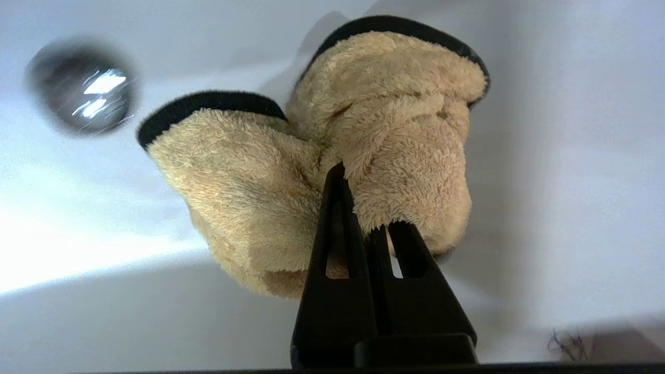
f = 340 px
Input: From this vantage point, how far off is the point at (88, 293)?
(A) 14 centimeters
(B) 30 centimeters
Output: B
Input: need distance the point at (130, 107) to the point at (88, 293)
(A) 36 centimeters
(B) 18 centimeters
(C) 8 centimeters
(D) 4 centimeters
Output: B
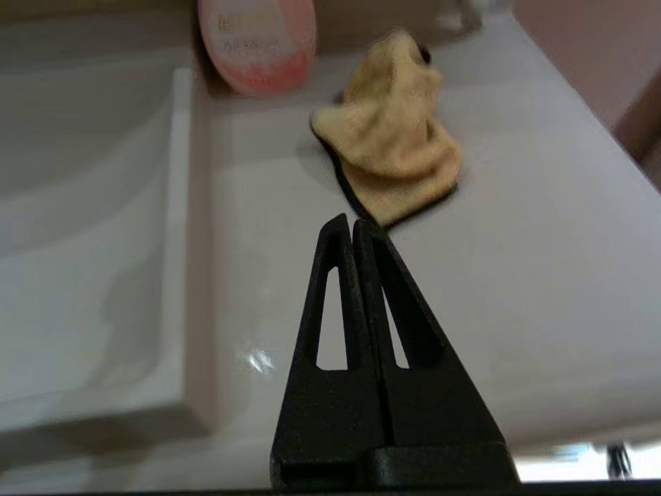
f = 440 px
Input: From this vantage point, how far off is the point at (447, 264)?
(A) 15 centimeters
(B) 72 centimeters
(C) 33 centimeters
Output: C
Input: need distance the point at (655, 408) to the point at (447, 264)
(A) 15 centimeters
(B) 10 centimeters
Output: A
